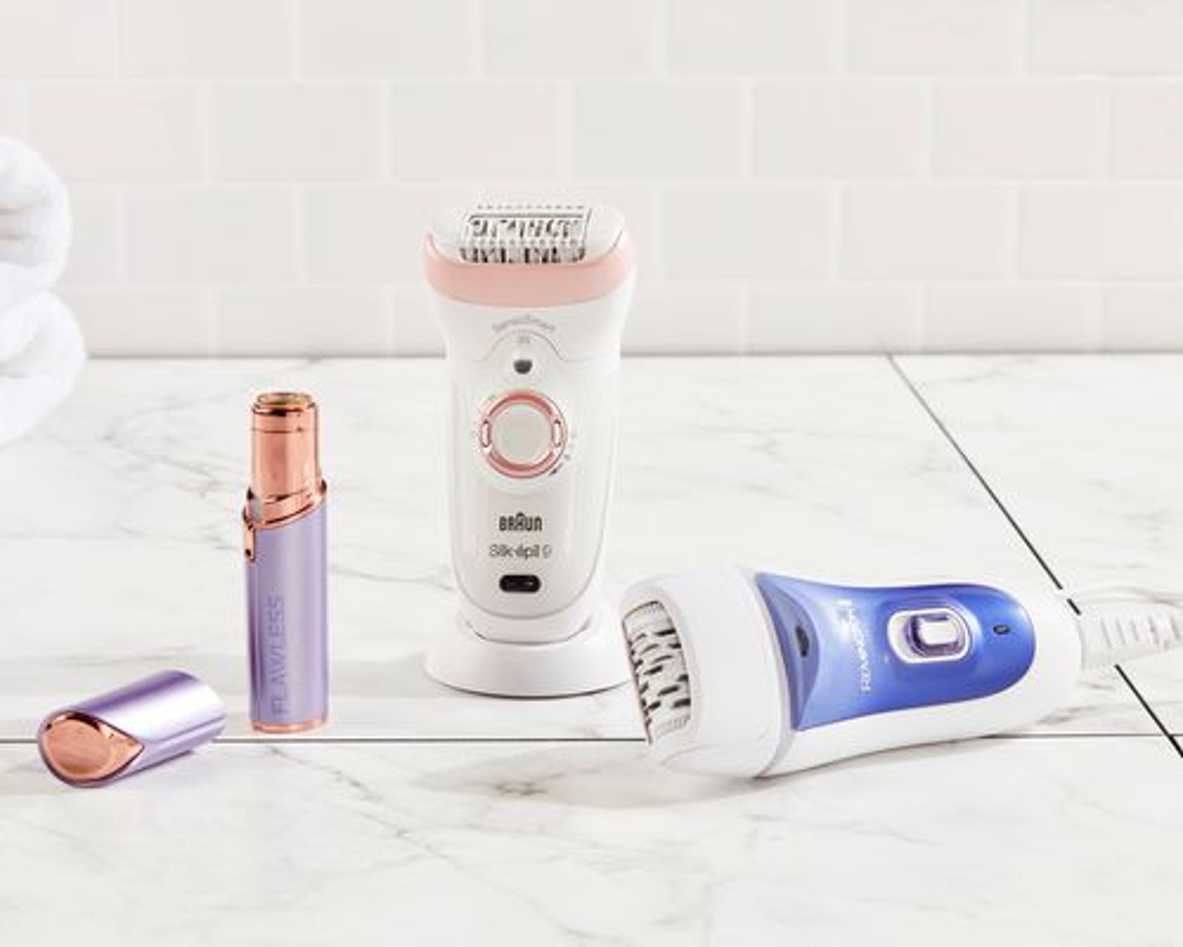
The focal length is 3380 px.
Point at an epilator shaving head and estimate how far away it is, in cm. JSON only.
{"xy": [703, 671], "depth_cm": 102.4}
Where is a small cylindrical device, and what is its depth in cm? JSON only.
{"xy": [287, 567], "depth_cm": 108.0}
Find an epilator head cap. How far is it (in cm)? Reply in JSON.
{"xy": [528, 254], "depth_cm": 108.2}
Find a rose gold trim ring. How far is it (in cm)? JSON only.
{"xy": [538, 408], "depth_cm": 109.7}
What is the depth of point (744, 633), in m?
1.033
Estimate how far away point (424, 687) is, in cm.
114.3
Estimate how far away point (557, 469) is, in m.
1.109
